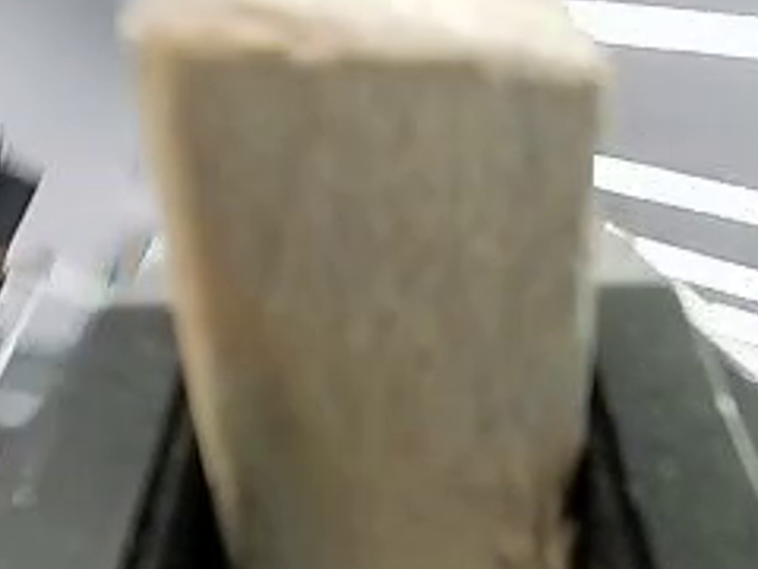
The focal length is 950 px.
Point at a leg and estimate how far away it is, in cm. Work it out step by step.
Position in the image: (367, 128)
Edge pixels: (191, 410), (585, 410)
Span in the image = 585 − 191 = 394 px
True span ≈ 2.5 cm
Distance = focal length × true span / span in the image = 950 × 2.5 / 394 = 6.0 cm
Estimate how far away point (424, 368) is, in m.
0.060
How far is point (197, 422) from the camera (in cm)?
6.3
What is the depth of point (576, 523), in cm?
6.4
